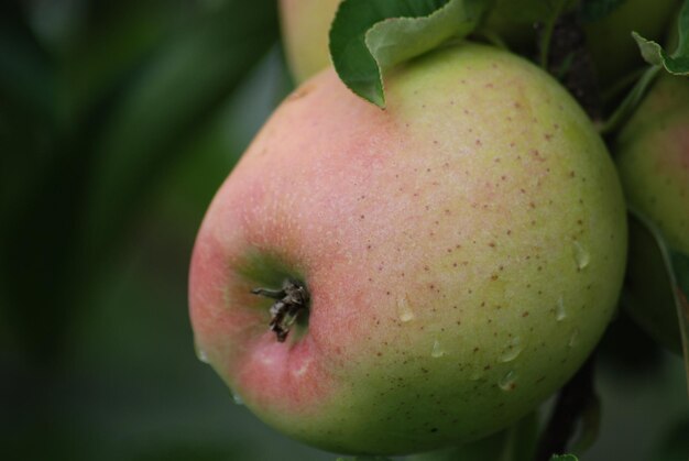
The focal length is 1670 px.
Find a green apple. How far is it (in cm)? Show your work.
Location: (411, 254)
Endpoints: (216, 370), (602, 142)
Span in pixels = sqrt((602 - 216)^2 + (370 - 142)^2) = 448 px
True span ≈ 7.6 cm
Distance = focal length * true span / span in pixels = 1670 * 7.6 / 448 = 28.3 cm
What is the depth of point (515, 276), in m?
0.276
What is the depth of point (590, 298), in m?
0.286
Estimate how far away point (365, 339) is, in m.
0.274
